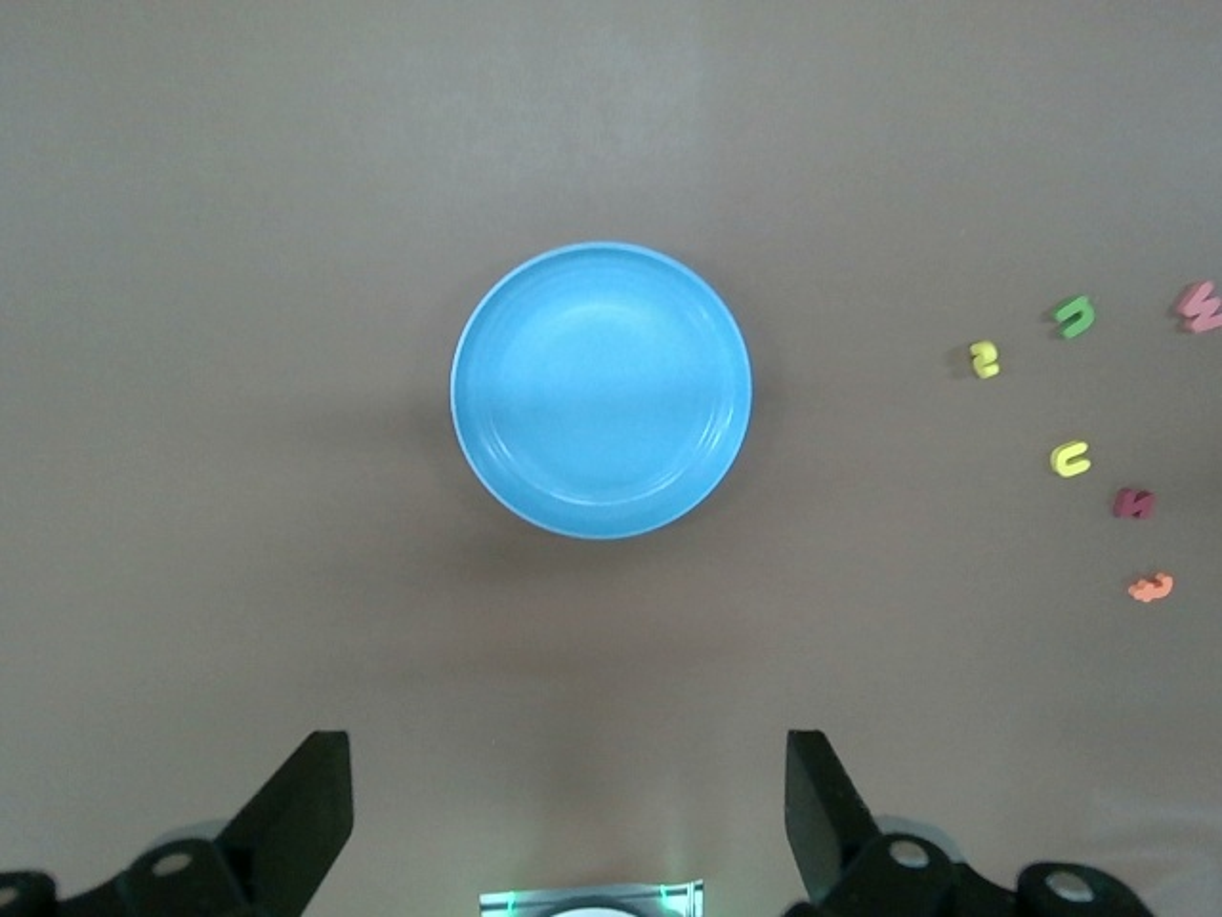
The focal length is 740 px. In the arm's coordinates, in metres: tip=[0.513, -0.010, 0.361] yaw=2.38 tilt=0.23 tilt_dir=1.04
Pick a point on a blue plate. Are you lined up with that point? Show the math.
Blue plate: at (600, 383)
Where the gripper would land: (572, 397)
Gap right in the image ≈ 0.019 m
Gap up in the image ≈ 0.009 m
Image right, in the arm's axes = (cos(yaw), sin(yaw)) = (cos(2.38), sin(2.38)) = (-0.724, 0.690)
Image up, in the arm's axes = (-sin(yaw), cos(yaw)) = (-0.690, -0.724)
Move = gap right × image right + gap up × image up = 0.019 × (-0.724, 0.690) + 0.009 × (-0.690, -0.724) = (-0.020, 0.007) m
Target = tip + move = (0.513, -0.010) + (-0.020, 0.007) = (0.493, -0.003) m
Length of the move = √((-0.020)² + 0.007²) = 0.021 m
Lined up (within 0.02 m)? 0.021 ≥ 0.02, so no
